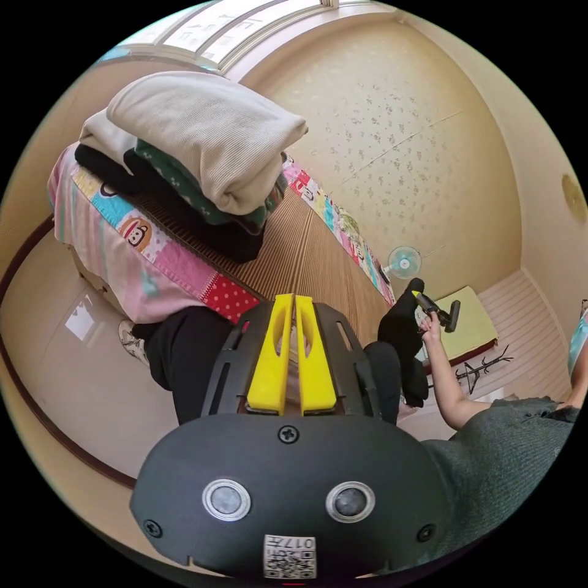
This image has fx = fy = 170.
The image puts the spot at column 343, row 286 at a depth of 81.2 centimetres.
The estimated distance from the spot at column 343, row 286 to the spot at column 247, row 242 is 58.0 centimetres.
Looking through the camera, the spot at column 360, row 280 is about 108.5 centimetres away.
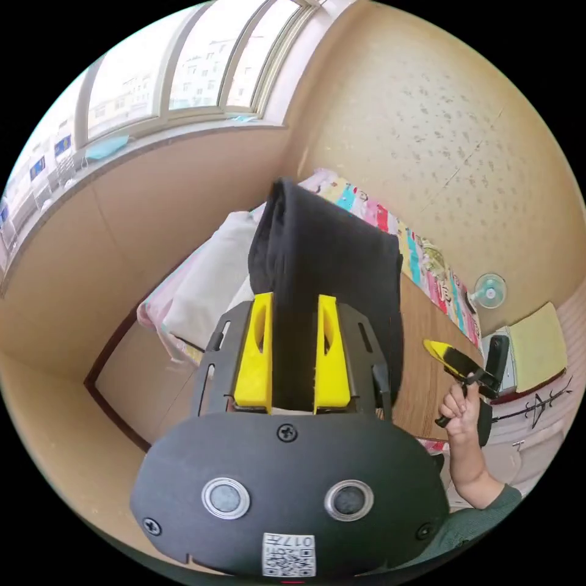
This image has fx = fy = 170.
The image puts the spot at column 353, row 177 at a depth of 129.6 centimetres.
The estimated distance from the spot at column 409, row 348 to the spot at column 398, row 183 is 139.9 centimetres.
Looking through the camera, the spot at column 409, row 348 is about 65.7 centimetres away.
